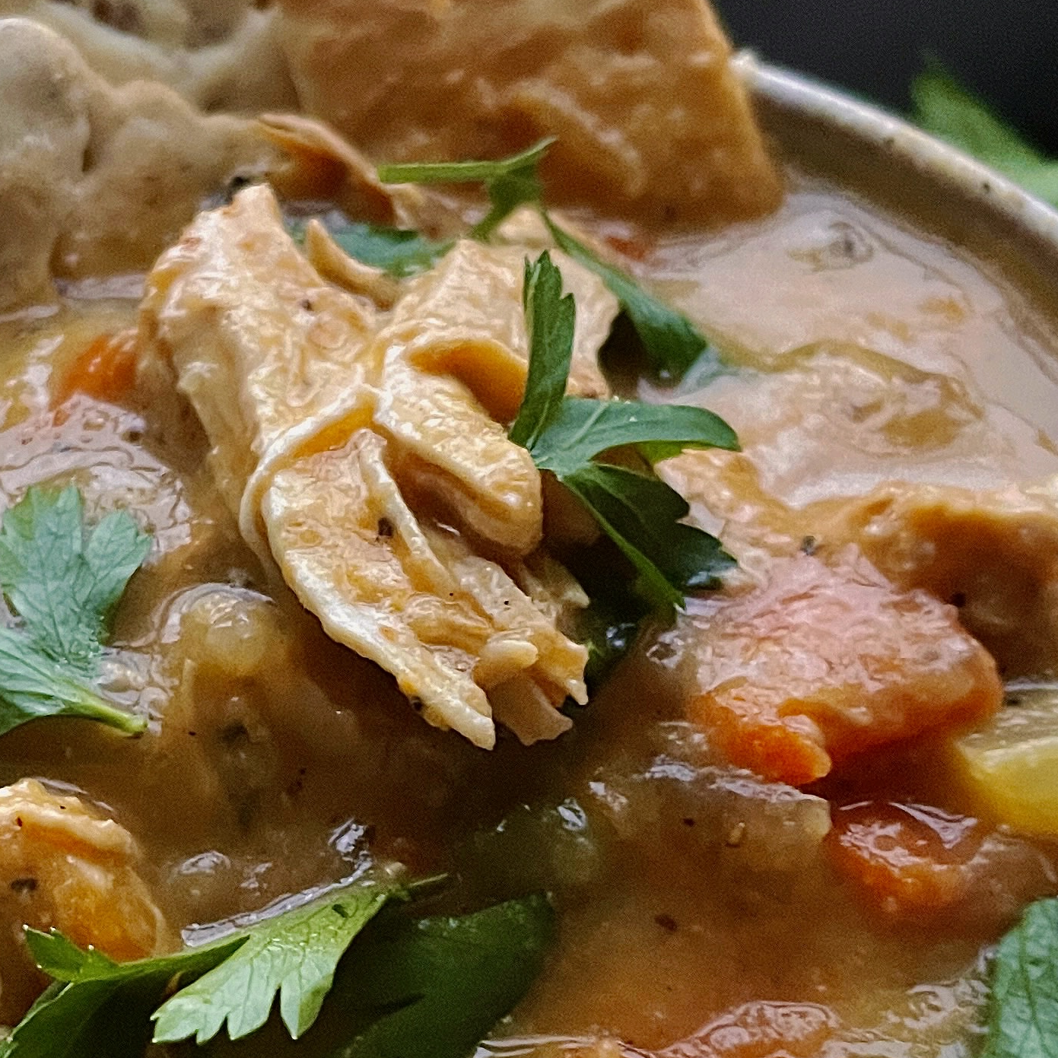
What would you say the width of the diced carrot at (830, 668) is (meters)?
0.018
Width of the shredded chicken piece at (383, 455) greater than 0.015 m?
Yes.
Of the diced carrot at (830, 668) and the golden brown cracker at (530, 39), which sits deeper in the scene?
golden brown cracker
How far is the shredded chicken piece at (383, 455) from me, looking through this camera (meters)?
0.242
